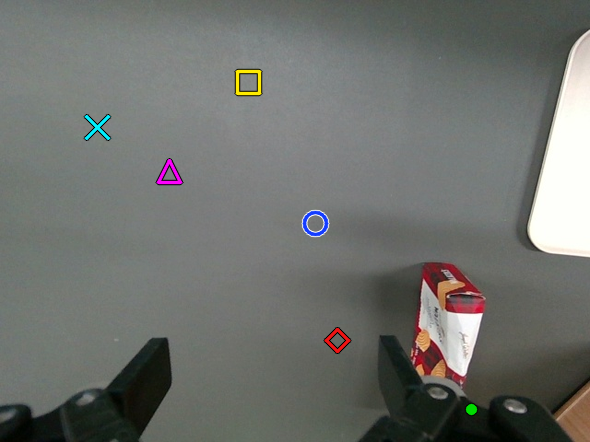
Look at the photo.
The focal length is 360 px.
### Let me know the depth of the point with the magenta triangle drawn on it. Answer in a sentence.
I'd estimate 0.490 m.

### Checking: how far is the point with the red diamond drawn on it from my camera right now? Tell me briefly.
Roughly 0.526 m.

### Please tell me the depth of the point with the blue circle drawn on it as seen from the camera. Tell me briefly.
Approximately 0.487 m.

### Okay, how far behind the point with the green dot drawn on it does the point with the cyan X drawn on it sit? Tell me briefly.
0.379 m behind.

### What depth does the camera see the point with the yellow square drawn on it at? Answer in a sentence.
I'd say 0.452 m.

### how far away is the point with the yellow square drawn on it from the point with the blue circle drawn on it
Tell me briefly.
Just about 0.202 m.

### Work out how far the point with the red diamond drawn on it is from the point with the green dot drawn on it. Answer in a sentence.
My estimate is 0.438 m.

